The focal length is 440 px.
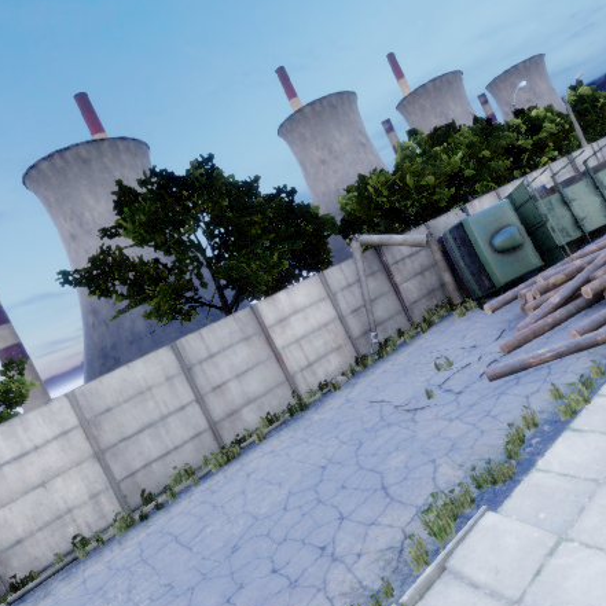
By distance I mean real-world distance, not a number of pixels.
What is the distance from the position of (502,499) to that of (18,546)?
1173 cm

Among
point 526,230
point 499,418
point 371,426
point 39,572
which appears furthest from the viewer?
point 526,230

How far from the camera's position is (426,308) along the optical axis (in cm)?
1844

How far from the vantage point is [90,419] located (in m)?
12.9

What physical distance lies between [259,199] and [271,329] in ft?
18.4

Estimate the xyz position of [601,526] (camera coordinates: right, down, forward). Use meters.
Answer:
(3.30, 2.46, 4.73)

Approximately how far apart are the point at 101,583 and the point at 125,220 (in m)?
11.8

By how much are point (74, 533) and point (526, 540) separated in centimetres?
1159

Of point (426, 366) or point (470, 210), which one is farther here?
point (470, 210)

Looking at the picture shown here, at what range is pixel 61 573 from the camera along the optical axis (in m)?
11.3

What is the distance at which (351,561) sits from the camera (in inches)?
251

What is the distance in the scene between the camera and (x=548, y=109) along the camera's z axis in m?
44.8

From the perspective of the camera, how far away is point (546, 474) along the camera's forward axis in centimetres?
594

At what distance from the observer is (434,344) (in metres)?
14.4

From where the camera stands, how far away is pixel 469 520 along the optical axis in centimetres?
590

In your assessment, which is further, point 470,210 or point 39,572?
point 470,210

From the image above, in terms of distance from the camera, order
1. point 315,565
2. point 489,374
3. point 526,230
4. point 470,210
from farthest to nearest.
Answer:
point 470,210, point 526,230, point 489,374, point 315,565

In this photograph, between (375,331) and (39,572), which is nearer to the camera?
(39,572)

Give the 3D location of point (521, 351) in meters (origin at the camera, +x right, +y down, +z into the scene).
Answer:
(5.35, 1.16, 10.34)

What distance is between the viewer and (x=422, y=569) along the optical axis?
18.2 feet

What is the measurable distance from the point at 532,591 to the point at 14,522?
39.9 ft

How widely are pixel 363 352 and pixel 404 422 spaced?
23.2 ft

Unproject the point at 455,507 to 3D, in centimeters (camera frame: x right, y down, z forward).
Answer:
(214, 282, 612)
